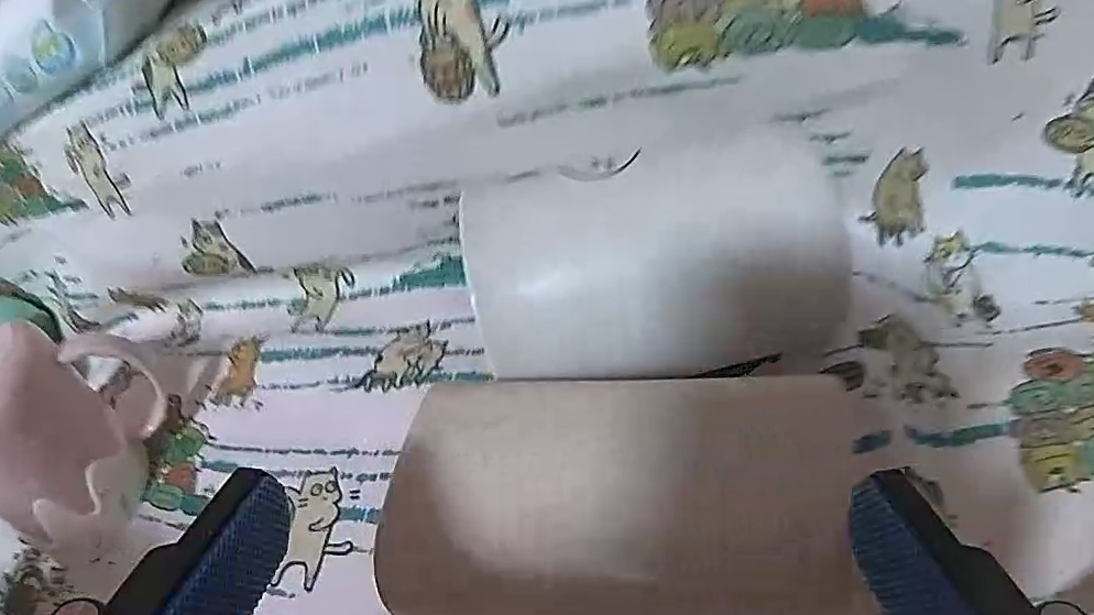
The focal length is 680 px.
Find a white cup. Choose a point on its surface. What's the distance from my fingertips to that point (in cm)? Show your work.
Where the fingertips would meet: pixel (575, 464), depth ≈ 12.9 cm
White cup: pixel (689, 257), depth ≈ 18.7 cm
Ahead = object depth − fingertip depth = 18.7 − 12.9 = 5.8 cm
Right of the fingertips ≈ 3.2 cm
Down from the fingertips ≈ -4.2 cm
Distance = √(ahead² + right² + down²) = √(5.8² + 3.2² + (-4.2)²) = 7.8 cm
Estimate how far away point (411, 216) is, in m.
0.27
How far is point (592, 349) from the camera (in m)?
0.19
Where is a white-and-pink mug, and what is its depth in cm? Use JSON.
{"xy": [53, 457], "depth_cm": 21.2}
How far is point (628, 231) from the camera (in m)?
0.19
